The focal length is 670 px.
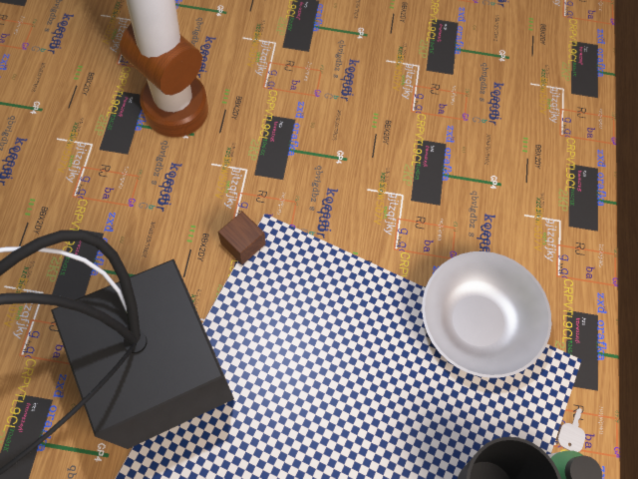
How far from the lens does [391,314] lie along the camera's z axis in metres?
0.774

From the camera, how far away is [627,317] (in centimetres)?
137.7

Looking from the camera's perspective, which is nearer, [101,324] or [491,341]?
[101,324]

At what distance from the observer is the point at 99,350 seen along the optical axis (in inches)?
24.00

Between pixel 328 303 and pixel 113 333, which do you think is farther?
pixel 328 303

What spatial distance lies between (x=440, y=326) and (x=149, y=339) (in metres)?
0.328

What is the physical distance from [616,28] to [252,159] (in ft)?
4.178

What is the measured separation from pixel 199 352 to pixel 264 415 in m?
0.150

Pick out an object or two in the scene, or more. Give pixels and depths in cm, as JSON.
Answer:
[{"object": "cube", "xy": [242, 238], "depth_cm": 76.1}, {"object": "key", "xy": [571, 434], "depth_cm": 73.1}, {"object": "bowl", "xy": [486, 314], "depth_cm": 77.5}]

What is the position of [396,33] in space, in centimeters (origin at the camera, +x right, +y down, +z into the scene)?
(10.7, -28.5, 92.8)

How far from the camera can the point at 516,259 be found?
809mm

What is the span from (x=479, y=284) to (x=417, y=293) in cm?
7.4

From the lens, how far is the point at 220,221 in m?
0.811

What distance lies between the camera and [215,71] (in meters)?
0.891

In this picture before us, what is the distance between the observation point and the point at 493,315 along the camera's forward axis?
0.775m

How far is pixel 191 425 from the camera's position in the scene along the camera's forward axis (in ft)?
2.355

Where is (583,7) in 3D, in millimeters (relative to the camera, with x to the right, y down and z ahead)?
(380, -332, 960)
